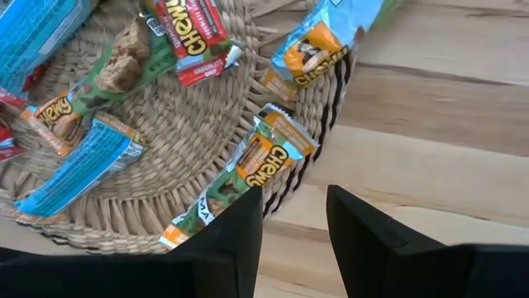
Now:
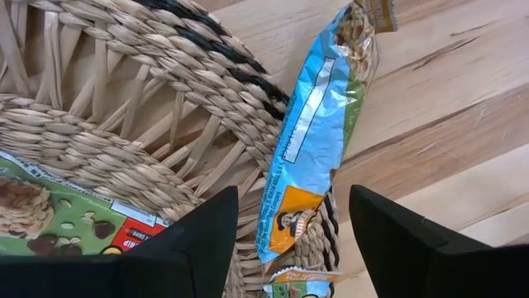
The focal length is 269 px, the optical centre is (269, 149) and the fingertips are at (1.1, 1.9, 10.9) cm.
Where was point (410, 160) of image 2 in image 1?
[425, 102]
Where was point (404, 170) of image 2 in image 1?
[414, 109]
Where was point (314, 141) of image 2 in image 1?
out of view
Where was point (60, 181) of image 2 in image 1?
out of view
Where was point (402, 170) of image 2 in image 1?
[412, 108]
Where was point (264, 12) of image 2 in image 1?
out of view
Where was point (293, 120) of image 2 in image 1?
out of view
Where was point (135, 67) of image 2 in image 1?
out of view
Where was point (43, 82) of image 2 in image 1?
out of view
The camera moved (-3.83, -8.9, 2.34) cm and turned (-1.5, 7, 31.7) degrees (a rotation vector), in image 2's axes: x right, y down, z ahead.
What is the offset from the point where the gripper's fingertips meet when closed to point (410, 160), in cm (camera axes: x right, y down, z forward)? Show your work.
Same point in image 1: (425, 102)
Lens distortion: small
Corrected for the turn = (425, 102) rotated by (1.5, -7, -31.7) degrees = (340, 34)
Disparity in y = 34 - 160 = -126 px
Pixels from centre = 34 - 149 = -115 px
Depth = (focal length * move down - pixels from centre * move ahead) / disparity = (269 * (-8.9) - (-115) * 2.34) / (-126) = (-2394.1 - (-269.1)) / (-126) = -2125 / (-126) = 16.9 cm
Right of the camera = (x - centre x) * depth / focal length = (410 - 269) * 16.9 / 269 = 8.9 cm
Down from the camera = (y - centre y) * depth / focal length = (160 - 149) * 16.9 / 269 = 0.7 cm
Offset = (right, down, depth) - fingertips = (8.9, 0.7, 16.9) - (1.1, 1.9, 10.9) = (7.8, -1.2, 6.0) cm
Is that point where the fingertips would close? no
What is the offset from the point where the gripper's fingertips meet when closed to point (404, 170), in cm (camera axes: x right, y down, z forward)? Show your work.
Same point in image 1: (414, 109)
Lens distortion: small
Corrected for the turn = (414, 109) rotated by (1.5, -7, -31.7) degrees = (335, 45)
Disparity in y = 45 - 170 = -125 px
Pixels from centre = 45 - 149 = -104 px
Depth = (focal length * move down - pixels from centre * move ahead) / disparity = (269 * (-8.9) - (-104) * 2.34) / (-125) = (-2394.1 - (-243.36)) / (-125) = -2150.74 / (-125) = 17.2 cm
Right of the camera = (x - centre x) * depth / focal length = (404 - 269) * 17.2 / 269 = 8.6 cm
Down from the camera = (y - centre y) * depth / focal length = (170 - 149) * 17.2 / 269 = 1.3 cm
Offset = (right, down, depth) - fingertips = (8.6, 1.3, 17.2) - (1.1, 1.9, 10.9) = (7.5, -0.6, 6.3) cm
Is that point where the fingertips would close? no
